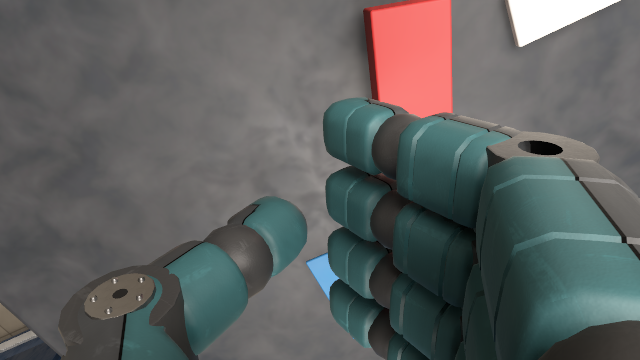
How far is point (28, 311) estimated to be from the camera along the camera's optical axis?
40.8 cm

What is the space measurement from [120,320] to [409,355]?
0.100m

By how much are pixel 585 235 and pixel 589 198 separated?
13 millimetres

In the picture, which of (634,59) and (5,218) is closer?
(634,59)

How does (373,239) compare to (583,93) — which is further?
(583,93)

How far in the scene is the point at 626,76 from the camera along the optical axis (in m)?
0.328

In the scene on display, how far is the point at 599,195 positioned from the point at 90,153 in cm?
36.2

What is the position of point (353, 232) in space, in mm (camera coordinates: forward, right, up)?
(154, 13, -20)

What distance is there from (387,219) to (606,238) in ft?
0.260

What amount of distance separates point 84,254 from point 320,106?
0.267 metres

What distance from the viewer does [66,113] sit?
1.052 feet

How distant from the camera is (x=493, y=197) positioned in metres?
0.083

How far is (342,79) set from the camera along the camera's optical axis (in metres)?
0.318

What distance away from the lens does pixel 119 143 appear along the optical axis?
33.4cm

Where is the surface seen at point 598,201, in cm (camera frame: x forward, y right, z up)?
(6.9, 4.9, -0.4)

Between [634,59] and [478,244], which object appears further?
[634,59]

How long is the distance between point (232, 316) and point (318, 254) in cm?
26.6

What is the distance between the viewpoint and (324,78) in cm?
31.7

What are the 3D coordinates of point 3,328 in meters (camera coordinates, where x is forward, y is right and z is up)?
(1.599, -1.275, -0.598)

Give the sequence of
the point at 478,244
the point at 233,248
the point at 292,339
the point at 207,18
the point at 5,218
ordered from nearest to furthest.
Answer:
the point at 478,244 < the point at 233,248 < the point at 207,18 < the point at 5,218 < the point at 292,339

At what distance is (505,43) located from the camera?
12.27 inches

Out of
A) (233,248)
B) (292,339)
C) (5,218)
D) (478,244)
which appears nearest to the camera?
(478,244)

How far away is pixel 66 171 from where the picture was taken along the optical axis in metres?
0.343
